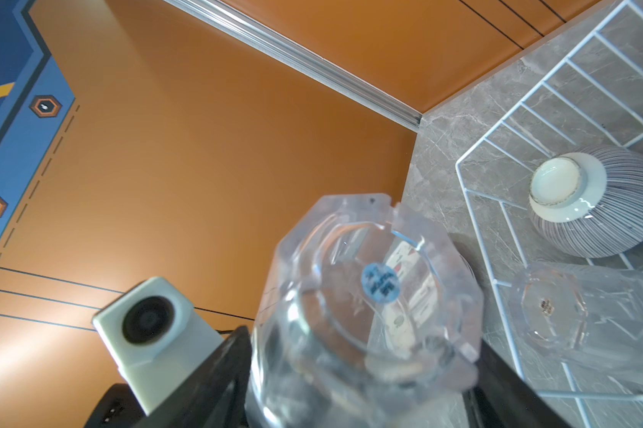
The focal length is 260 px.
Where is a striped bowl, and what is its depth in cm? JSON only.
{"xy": [602, 203], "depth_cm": 23.6}
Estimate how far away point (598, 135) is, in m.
0.312
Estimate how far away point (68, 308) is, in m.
0.496
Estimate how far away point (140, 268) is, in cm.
54.2
